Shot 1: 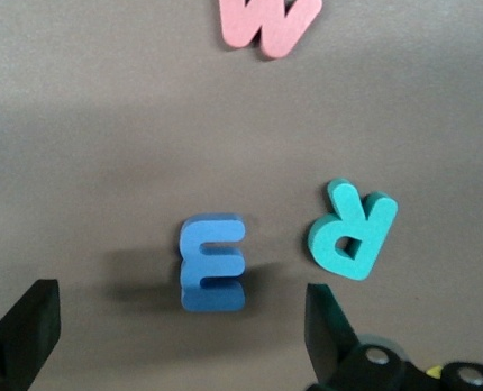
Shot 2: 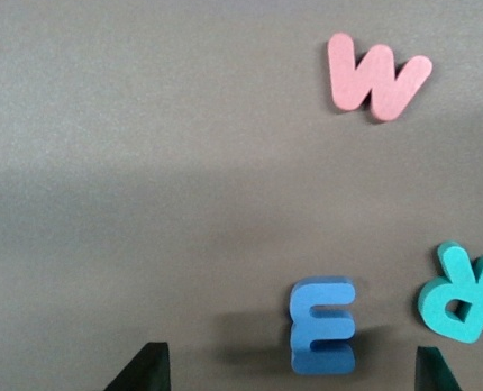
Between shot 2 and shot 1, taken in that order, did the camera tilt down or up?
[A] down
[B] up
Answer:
[A]
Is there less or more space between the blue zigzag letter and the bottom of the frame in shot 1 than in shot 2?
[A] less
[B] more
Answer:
[B]
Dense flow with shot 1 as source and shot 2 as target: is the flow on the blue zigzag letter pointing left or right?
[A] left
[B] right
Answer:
[B]
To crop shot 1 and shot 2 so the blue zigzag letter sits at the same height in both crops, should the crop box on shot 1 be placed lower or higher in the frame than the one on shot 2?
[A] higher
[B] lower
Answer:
[A]
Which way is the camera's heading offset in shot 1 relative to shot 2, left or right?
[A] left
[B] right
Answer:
[B]
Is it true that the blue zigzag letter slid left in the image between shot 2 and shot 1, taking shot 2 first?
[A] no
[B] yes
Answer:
[B]
